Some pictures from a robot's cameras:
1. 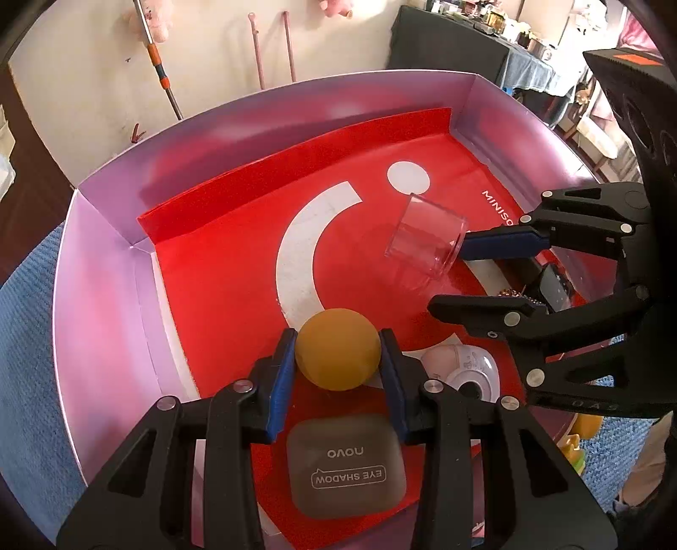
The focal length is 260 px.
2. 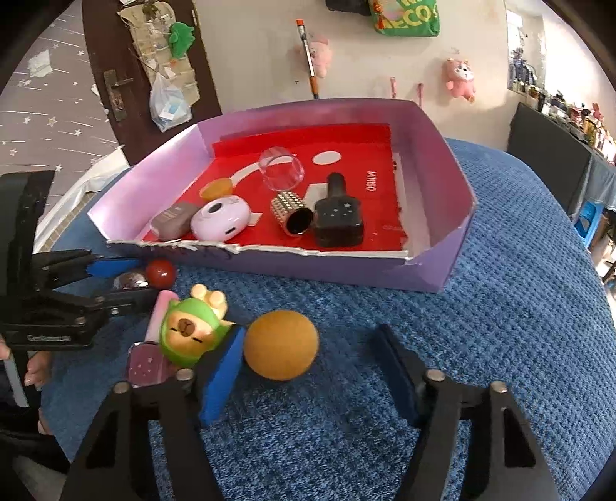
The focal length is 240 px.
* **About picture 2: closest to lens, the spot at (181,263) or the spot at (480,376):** the spot at (480,376)
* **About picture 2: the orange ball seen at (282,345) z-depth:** 4 in
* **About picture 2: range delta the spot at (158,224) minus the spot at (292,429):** 4 in
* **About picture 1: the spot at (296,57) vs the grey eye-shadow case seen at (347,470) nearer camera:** the grey eye-shadow case seen at (347,470)
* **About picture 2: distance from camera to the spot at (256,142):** 11 in
